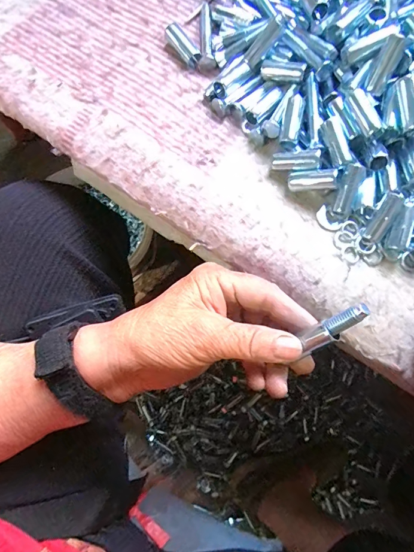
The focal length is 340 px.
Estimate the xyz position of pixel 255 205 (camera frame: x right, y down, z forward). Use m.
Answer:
(0.035, -0.051, 0.244)

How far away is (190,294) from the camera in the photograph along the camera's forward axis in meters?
0.202

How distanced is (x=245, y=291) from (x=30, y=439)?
0.176 meters

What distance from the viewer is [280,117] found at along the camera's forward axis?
244 mm

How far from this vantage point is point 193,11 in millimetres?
276

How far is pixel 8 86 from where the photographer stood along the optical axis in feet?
0.834

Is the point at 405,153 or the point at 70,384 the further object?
the point at 405,153

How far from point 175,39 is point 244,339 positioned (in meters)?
0.232

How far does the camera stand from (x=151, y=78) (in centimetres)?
26.2

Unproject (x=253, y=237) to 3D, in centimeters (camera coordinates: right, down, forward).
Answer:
(3.2, -2.7, 23.7)

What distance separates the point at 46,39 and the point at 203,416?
21.94 inches

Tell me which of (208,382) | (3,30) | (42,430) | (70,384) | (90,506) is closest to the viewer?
(70,384)

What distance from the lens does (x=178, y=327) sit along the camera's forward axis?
19.2cm

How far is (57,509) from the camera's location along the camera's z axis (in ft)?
0.926

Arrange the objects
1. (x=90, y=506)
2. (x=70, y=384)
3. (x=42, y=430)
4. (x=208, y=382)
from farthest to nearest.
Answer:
1. (x=208, y=382)
2. (x=90, y=506)
3. (x=42, y=430)
4. (x=70, y=384)

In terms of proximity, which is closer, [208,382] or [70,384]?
[70,384]

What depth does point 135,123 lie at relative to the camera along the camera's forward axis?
25.0 cm

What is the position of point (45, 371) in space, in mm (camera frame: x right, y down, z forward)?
(-92, 55, 195)

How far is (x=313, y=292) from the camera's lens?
0.762 ft

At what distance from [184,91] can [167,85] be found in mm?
14

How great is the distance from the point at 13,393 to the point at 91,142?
176mm

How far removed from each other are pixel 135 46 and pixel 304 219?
19.0cm
